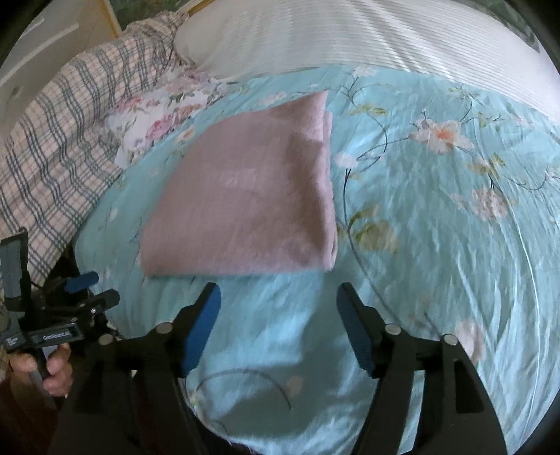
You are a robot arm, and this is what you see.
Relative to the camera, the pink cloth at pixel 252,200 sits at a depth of 21.5 centimetres.
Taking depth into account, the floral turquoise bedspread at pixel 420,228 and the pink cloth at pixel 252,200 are 16.6 centimetres apart.
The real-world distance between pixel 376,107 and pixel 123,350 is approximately 47.1 centimetres.
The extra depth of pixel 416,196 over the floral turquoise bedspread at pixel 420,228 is 2.7 centimetres.
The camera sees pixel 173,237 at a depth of 21.7 centimetres.
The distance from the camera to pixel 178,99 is 57.3 centimetres.
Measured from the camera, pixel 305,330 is 15.8 centimetres away.
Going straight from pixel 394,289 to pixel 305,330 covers 7.8 centimetres.
